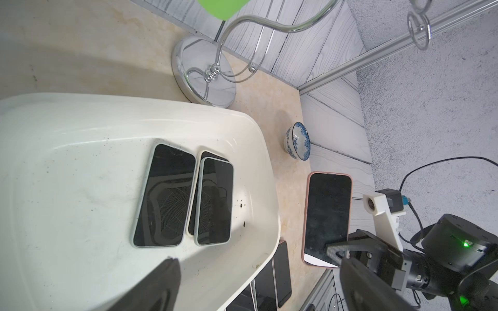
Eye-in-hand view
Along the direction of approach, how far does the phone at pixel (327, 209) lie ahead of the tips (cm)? It's 13.6 centimeters.
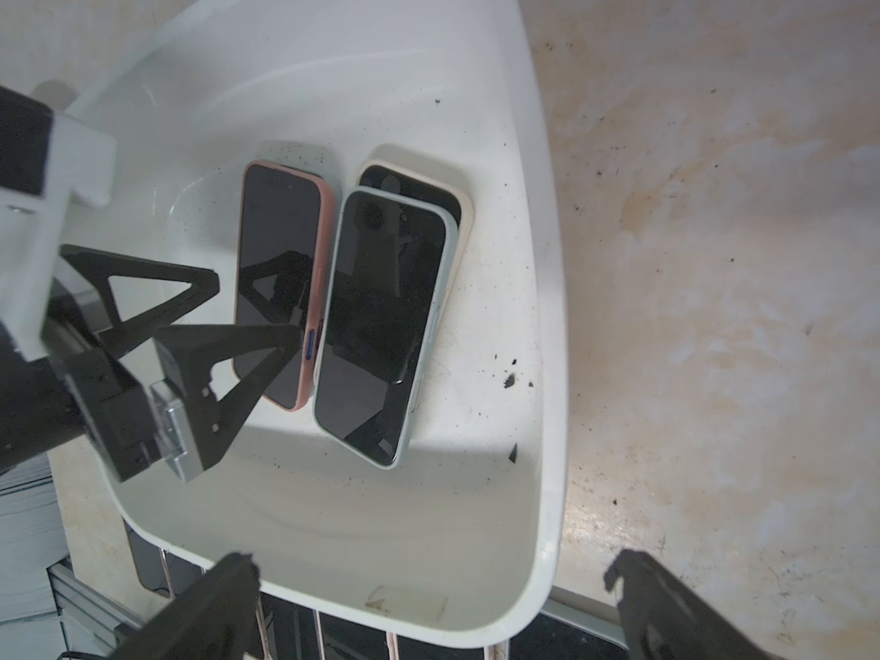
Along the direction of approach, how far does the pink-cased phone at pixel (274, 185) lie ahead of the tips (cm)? It's 19.3 centimeters.
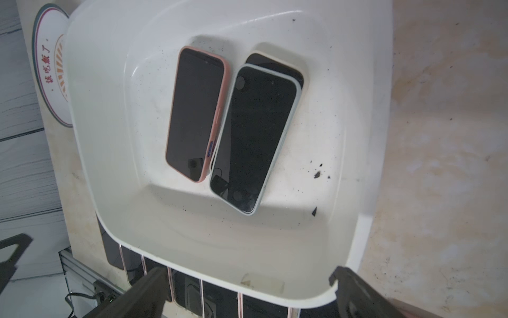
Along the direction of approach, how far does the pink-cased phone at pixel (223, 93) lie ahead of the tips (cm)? It's 15.4 centimeters.
